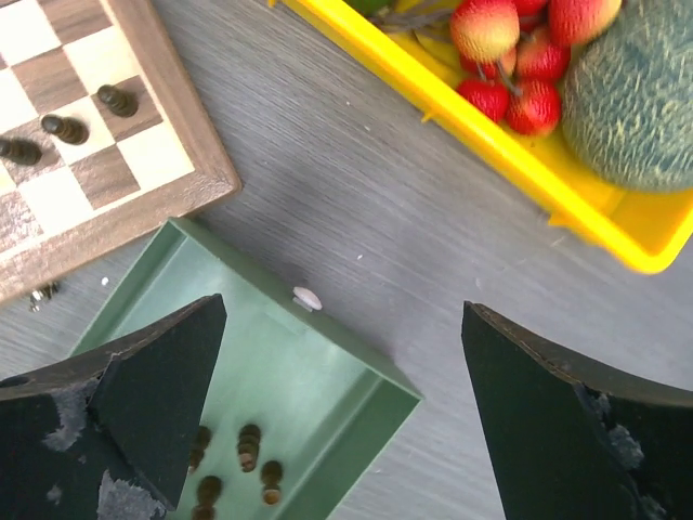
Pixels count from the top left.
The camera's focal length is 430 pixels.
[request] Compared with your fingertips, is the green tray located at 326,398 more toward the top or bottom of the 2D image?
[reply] bottom
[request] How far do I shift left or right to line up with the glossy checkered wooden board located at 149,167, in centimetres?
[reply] left by 11.7 cm
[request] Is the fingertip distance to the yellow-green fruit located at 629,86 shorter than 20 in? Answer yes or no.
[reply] yes
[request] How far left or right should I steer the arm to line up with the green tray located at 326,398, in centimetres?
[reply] left by 1.3 cm
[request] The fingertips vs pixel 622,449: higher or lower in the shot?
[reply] higher
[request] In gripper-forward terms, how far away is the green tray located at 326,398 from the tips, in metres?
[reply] 0.040 m
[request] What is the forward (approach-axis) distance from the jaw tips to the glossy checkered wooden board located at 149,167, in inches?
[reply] 4.8 in
